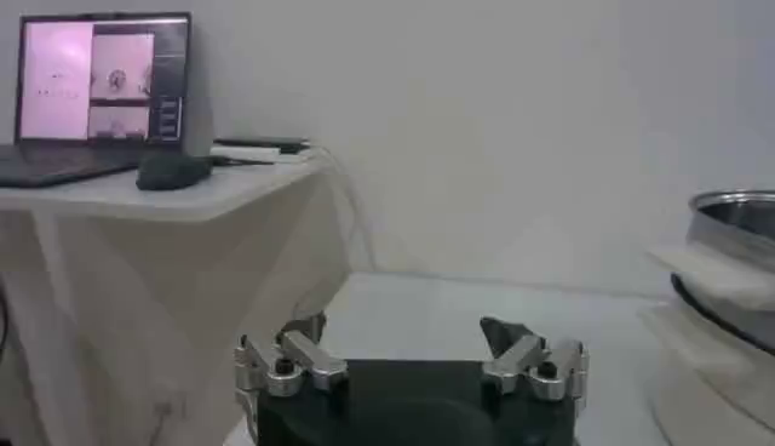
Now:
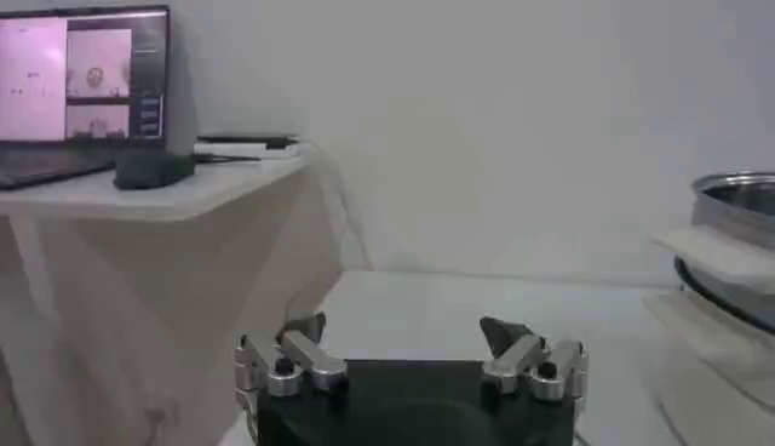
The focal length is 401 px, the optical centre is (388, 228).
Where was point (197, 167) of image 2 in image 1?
[214, 170]
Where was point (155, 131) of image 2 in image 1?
[173, 133]
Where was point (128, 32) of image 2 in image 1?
[151, 37]
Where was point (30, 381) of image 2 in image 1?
[46, 370]
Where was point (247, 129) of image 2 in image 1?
[261, 132]
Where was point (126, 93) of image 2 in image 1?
[147, 96]
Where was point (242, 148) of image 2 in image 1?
[257, 152]
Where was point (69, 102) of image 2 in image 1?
[92, 103]
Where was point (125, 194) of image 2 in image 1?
[146, 195]
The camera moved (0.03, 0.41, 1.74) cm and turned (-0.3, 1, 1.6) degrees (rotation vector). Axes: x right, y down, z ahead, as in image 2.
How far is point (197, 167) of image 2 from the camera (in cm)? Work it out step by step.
In image 1: (214, 170)
Lens distortion: small
Without the rotation = (214, 170) rotated by (0.3, -1, -1.6) degrees = (204, 172)
Shift in x = 204 - 197 = 7 px, too small to triangulate
Estimated depth ≈ 55.8 cm
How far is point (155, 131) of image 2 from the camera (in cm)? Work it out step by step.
In image 1: (173, 133)
Lens distortion: small
Without the rotation = (173, 133) rotated by (0.3, -1, -1.6) degrees = (161, 136)
Shift in x = 161 - 155 = 6 px, too small to triangulate
Estimated depth ≈ 68.3 cm
